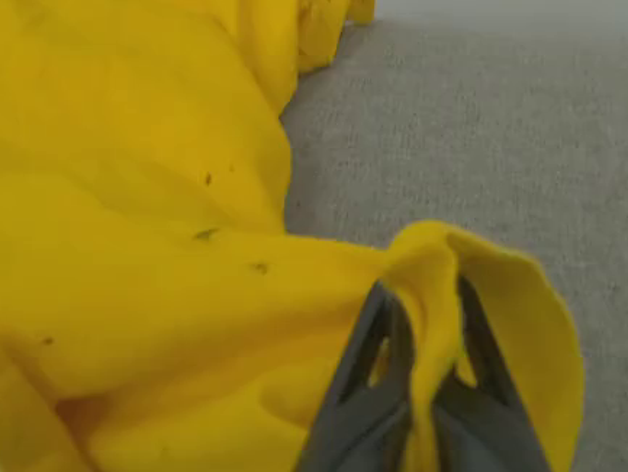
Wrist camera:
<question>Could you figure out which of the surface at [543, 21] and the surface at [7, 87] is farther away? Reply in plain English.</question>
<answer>The surface at [543, 21], it's more distant.</answer>
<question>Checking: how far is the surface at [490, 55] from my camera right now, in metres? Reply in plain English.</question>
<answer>It's roughly 0.324 meters from the lens.</answer>
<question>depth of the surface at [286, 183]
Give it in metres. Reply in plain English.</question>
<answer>It's 0.251 meters away.</answer>
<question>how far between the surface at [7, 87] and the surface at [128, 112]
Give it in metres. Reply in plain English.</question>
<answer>That's roughly 0.047 meters.</answer>
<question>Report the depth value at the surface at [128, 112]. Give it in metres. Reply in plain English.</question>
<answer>It's 0.254 meters away.</answer>
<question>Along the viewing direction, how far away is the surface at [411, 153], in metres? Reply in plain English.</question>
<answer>Somewhere near 0.278 meters.</answer>
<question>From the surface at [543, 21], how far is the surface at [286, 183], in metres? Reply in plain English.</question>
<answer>0.271 meters</answer>
